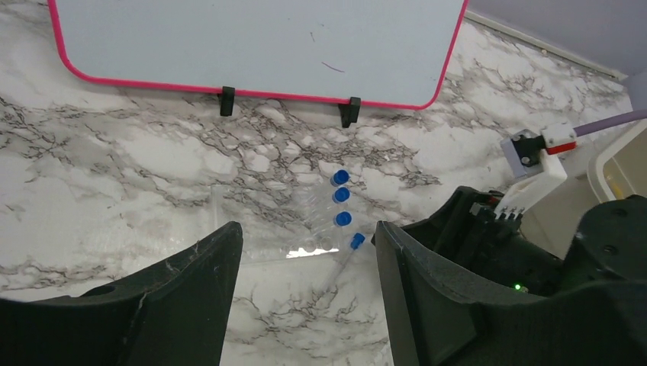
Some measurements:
### What lateral offset do the fingertips have to make up to be aligned with the blue cap at (342, 194)?
23 mm to the right.

### How far in front of the end effector tip, along its axis, is the blue cap at (342, 194)?
Approximately 113 mm.

